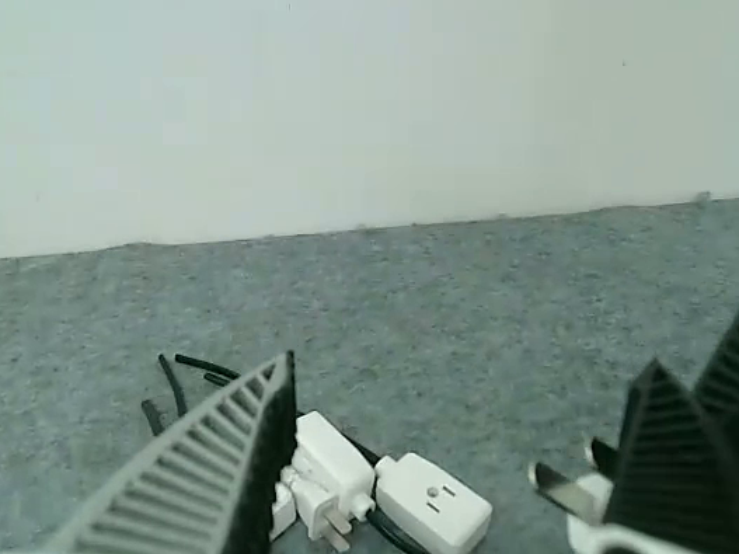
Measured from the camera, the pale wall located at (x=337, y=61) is 43.1 centimetres away.
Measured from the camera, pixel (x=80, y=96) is 41.5 centimetres away.
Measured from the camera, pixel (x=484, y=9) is 43.0 centimetres away.
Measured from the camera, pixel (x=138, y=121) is 43.0 centimetres away.
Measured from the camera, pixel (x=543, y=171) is 50.9 centimetres away.
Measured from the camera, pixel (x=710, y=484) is 8.6 centimetres away.
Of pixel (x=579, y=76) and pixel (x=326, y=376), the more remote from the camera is pixel (x=579, y=76).
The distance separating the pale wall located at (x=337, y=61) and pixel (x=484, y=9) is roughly 10.7 centimetres.
